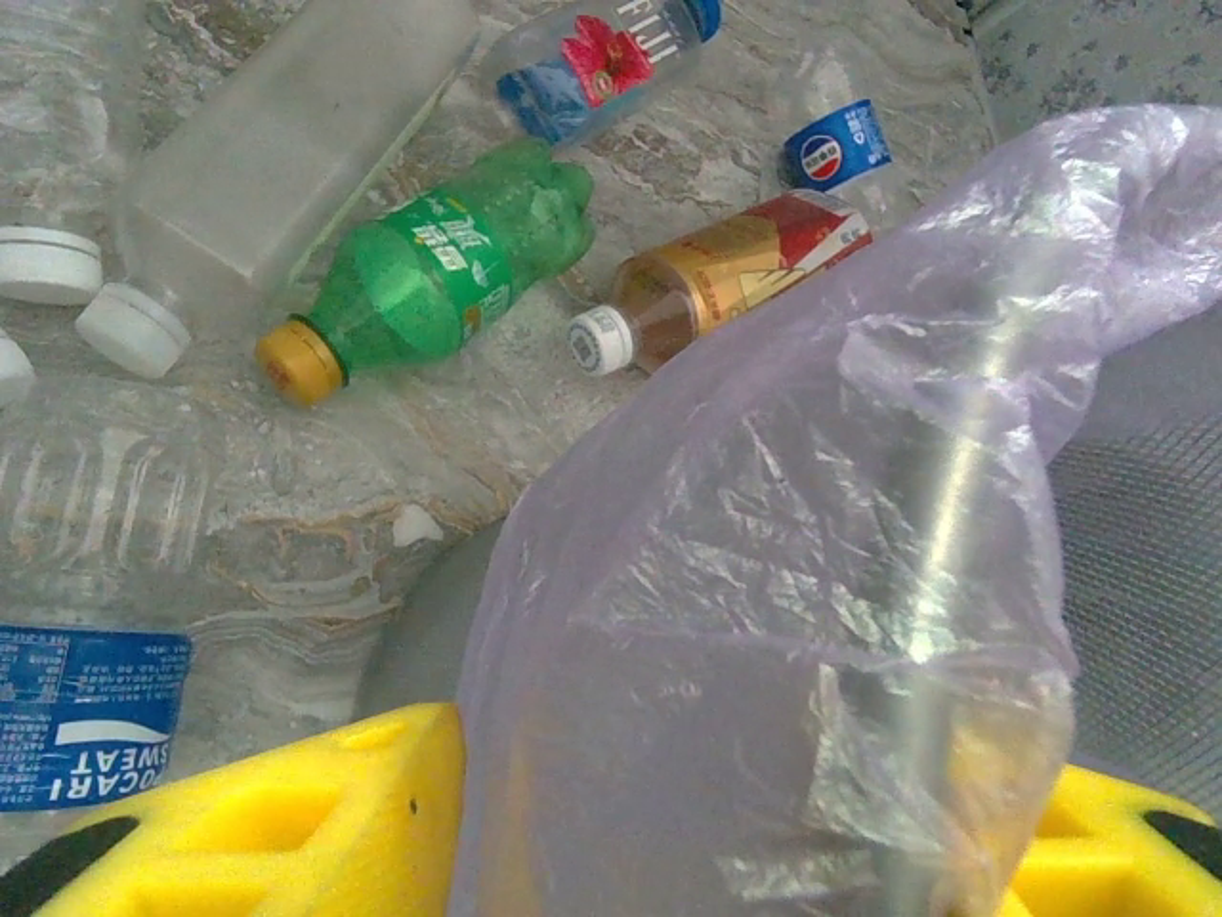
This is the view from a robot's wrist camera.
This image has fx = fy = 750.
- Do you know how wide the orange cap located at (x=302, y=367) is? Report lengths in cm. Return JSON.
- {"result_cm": 2.4}
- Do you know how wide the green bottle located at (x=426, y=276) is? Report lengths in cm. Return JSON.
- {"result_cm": 5.5}
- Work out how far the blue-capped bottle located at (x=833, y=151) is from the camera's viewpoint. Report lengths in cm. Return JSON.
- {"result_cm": 46.2}
